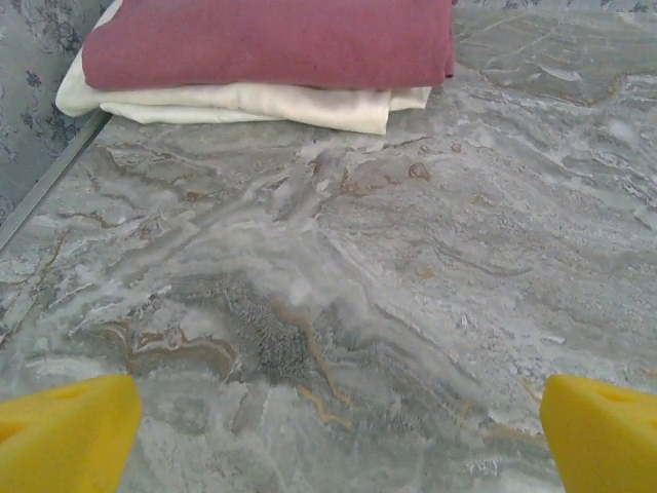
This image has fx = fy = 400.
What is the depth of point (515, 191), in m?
0.24
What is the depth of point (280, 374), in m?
0.18
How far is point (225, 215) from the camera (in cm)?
24.2
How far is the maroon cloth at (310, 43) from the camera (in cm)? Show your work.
Real size ≈ 24.6 cm
Edges: (84, 45), (452, 43)
Size in pixels = √((452 - 84)² + (45 - 43)²) = 368 px
Depth = focal length × real size / size in pixels = 400 × 24.6 / 368 = 26.7 cm
